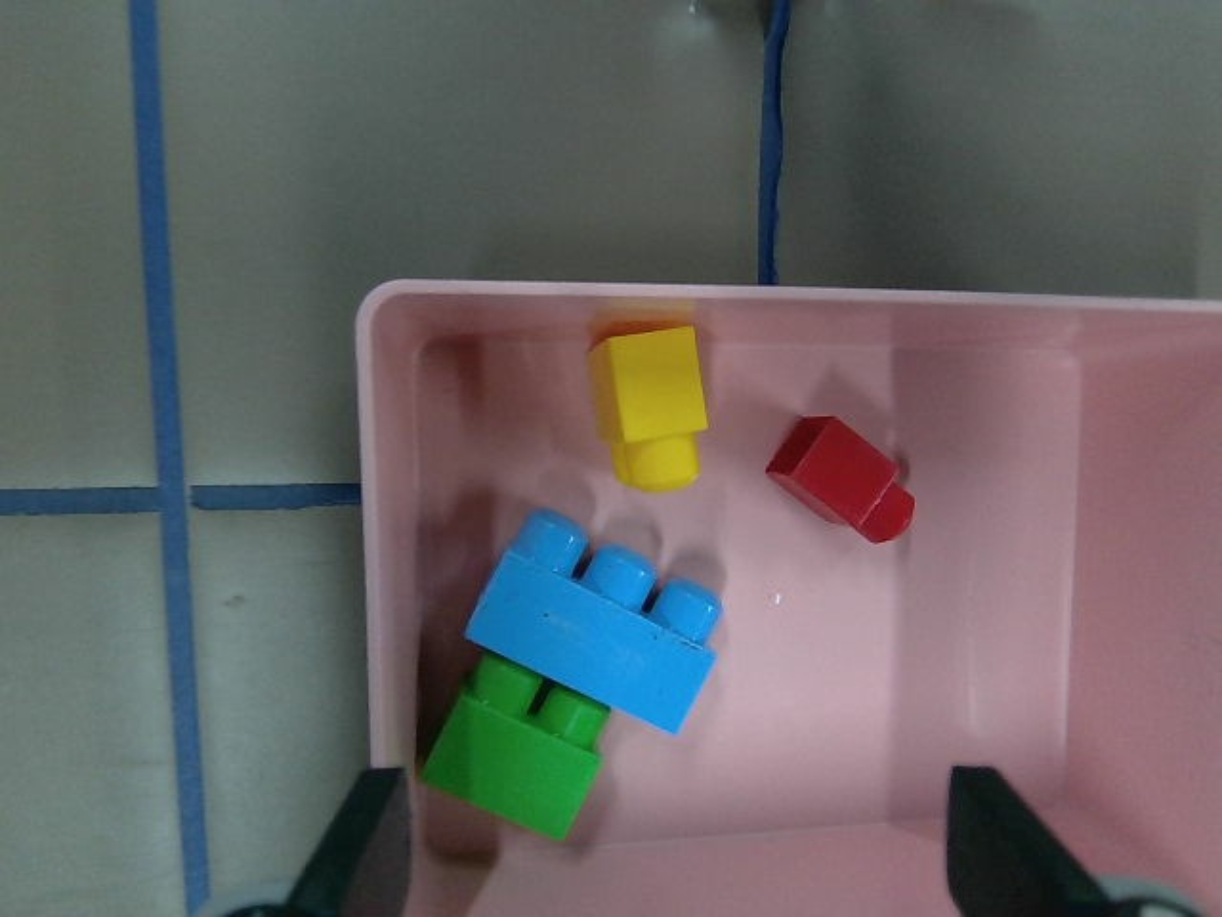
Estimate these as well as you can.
Q1. How long do you think the blue block at x=587, y=631 is? No need to be exact.
A1. It measures roughly 94 mm.

Q2. What's the grasp width for the blue block at x=587, y=631? No need to be exact.
A2. About 57 mm across.

Q3. Please work out how wide the green block at x=516, y=753 is. No need to be exact.
A3. Around 62 mm, I'd say.

